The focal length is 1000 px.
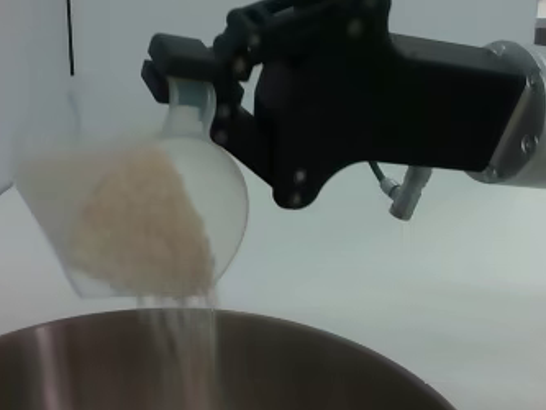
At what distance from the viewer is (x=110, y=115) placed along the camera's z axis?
0.90 m

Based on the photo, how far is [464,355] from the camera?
22.27 inches

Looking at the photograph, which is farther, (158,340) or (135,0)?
(135,0)

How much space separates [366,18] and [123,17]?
554 mm

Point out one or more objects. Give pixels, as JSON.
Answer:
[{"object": "rice", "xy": [145, 227]}, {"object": "cup", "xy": [120, 199]}]

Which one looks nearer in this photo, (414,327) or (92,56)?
(414,327)

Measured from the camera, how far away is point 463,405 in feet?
1.71

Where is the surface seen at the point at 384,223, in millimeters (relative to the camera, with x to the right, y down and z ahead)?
(81, 14, 737)

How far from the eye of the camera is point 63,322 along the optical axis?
0.39 metres

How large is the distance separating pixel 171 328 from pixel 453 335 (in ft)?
0.78

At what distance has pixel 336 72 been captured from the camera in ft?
1.16

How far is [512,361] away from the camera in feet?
1.84

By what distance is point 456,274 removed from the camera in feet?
2.17

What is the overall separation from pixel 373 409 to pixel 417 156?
0.10m

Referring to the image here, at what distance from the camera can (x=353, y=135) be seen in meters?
0.37

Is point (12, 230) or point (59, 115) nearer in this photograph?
point (12, 230)

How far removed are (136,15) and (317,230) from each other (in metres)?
0.27

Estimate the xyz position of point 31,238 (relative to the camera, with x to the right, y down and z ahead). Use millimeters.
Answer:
(-173, 24, 709)
